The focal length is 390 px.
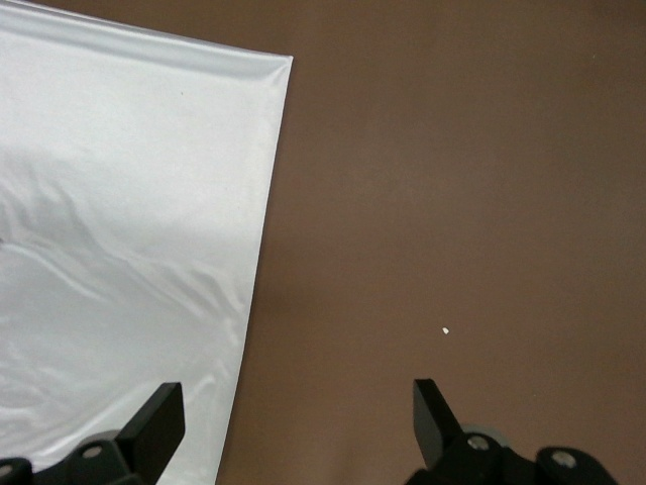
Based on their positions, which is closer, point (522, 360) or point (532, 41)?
point (532, 41)

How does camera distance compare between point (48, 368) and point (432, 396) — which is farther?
point (48, 368)

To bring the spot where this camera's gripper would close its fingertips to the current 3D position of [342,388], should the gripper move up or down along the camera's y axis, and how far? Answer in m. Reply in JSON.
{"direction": "down", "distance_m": 0.165}

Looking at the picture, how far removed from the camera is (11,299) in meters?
0.586

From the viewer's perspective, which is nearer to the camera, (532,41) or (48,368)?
(532,41)

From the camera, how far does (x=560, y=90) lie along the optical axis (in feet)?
1.854

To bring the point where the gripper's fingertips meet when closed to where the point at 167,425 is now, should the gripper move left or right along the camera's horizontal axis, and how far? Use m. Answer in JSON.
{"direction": "left", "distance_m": 0.044}

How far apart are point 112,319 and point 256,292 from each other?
225 mm

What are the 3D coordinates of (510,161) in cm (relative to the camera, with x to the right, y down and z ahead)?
(27.3, -12.3, 57.4)

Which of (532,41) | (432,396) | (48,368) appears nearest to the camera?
(432,396)

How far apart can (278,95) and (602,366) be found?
0.647 metres

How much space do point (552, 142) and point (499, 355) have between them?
330 mm

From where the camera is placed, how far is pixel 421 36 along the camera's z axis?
557 millimetres

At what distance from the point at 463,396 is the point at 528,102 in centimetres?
45.5

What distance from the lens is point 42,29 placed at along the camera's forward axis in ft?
1.799

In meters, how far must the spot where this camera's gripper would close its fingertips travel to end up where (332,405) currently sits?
0.487

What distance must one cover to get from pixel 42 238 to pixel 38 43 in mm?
278

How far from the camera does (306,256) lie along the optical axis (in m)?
0.586

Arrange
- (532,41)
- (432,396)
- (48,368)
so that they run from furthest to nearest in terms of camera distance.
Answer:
(48,368) → (532,41) → (432,396)

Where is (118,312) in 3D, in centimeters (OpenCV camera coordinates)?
(-31.5, 10.4, 59.0)

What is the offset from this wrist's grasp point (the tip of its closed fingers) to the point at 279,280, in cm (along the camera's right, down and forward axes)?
(-5.9, -0.5, 42.6)

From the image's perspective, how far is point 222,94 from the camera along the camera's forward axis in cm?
56.1

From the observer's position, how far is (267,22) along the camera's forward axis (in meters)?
0.553

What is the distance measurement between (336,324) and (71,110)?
1.641 feet

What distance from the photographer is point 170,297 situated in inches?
23.21

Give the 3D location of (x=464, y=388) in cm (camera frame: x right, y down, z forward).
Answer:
(21.8, 22.6, 60.8)

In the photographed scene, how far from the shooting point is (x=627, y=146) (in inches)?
22.57
